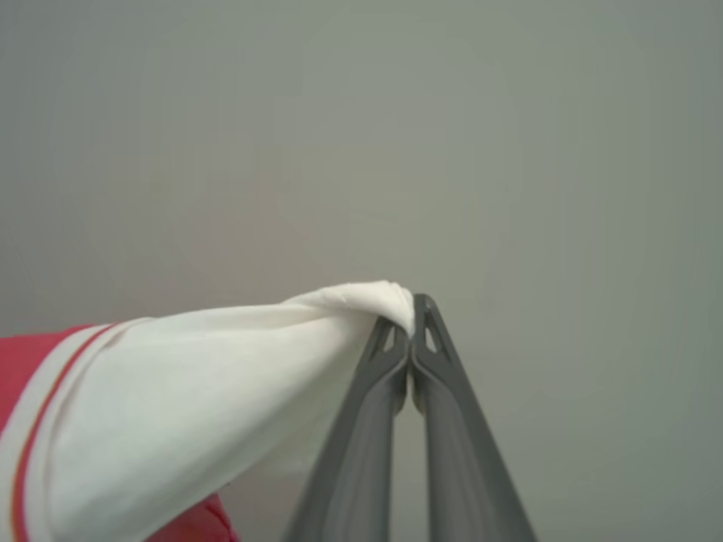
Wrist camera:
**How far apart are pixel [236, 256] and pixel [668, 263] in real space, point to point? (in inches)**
approx 12.1 inches

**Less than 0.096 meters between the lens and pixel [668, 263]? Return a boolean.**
false

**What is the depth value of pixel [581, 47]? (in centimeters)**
19.6 centimeters, roughly.

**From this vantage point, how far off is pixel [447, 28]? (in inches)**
Its depth is about 7.9 inches.

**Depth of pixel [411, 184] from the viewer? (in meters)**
Around 0.239 meters.

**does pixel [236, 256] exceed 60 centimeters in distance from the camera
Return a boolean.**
false

